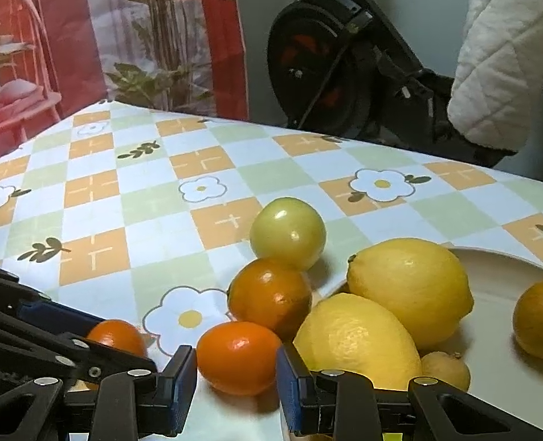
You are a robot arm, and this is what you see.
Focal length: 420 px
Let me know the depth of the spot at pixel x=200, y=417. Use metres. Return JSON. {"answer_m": 0.191}
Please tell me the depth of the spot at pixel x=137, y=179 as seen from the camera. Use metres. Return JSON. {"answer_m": 0.386}
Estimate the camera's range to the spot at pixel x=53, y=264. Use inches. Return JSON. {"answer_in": 11.4}
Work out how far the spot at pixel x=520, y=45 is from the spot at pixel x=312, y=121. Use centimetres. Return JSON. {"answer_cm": 84.2}
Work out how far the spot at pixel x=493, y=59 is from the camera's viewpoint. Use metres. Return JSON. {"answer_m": 0.590}
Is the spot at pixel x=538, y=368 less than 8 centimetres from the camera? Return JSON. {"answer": false}
